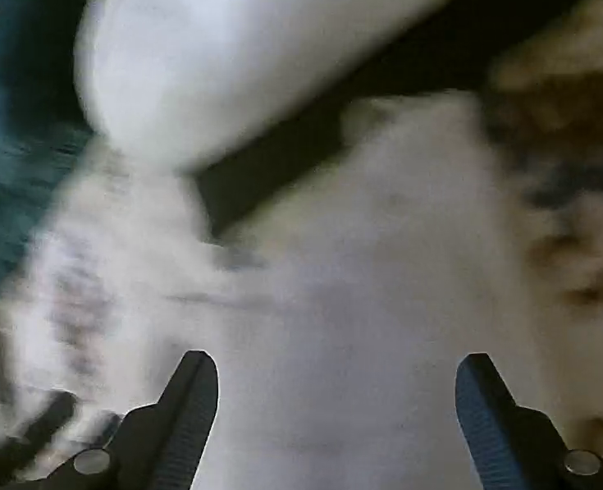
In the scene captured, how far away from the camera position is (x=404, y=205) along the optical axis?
6.91 inches

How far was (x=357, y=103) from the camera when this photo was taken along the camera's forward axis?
0.191 meters

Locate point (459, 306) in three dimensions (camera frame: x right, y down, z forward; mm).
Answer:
(51, 20, 158)

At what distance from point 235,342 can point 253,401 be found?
0.031 meters

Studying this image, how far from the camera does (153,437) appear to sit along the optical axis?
81mm

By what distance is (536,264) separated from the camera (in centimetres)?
13.8

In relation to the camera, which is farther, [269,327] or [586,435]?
[269,327]

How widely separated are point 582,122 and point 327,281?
0.115m

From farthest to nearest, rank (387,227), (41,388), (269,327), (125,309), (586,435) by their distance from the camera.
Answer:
(41,388)
(125,309)
(269,327)
(387,227)
(586,435)

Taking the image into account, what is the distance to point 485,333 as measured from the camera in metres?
0.151

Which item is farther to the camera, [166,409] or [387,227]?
[387,227]

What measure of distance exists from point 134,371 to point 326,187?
0.218 m

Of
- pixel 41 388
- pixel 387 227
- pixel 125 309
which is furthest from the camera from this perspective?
pixel 41 388

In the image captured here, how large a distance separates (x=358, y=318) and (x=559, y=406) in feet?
0.274

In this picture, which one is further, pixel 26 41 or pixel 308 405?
pixel 26 41

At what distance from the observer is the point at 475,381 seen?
0.317 ft

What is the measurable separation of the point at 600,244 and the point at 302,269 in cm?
12.3

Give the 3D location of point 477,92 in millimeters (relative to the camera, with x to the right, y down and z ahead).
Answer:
(57, -50, 153)

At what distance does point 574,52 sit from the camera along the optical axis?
12.7 cm

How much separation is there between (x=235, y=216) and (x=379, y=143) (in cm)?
9.3

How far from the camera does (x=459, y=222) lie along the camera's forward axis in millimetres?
158

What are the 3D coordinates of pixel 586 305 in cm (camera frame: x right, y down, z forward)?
(8.0, 1.8, 12.6)

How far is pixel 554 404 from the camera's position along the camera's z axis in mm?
131
